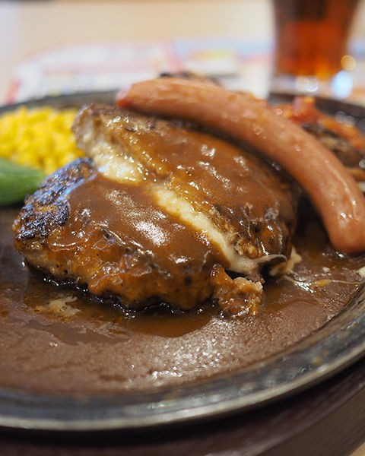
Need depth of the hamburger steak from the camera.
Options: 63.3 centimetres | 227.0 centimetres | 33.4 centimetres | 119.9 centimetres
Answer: 33.4 centimetres
